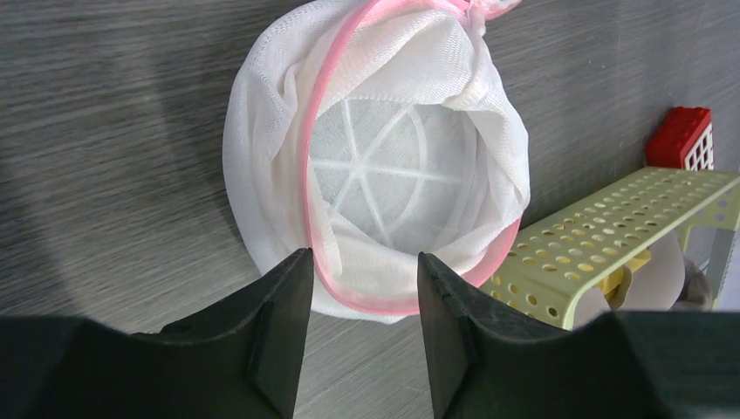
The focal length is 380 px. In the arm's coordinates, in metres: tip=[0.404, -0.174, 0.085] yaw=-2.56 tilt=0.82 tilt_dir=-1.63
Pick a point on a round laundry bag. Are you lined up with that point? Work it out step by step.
Round laundry bag: at (376, 170)
Where the gripper would land, going straight down: (331, 238)
Error right in the image ≈ 0.048 m
Error up in the image ≈ 0.024 m
Image right, in the arm's axes = (cos(yaw), sin(yaw)) = (cos(-2.56), sin(-2.56)) = (-0.836, -0.549)
Image up, in the arm's axes = (-sin(yaw), cos(yaw)) = (0.549, -0.836)
Move = error right × image right + error up × image up = 0.048 × (-0.836, -0.549) + 0.024 × (0.549, -0.836) = (-0.027, -0.046) m
Target = tip + move = (0.404, -0.174) + (-0.027, -0.046) = (0.377, -0.220) m
Distance to move = √((-0.027)² + (-0.046)²) = 0.053 m
Lined up (within 0.02 m)? 0.053 ≥ 0.02, so no
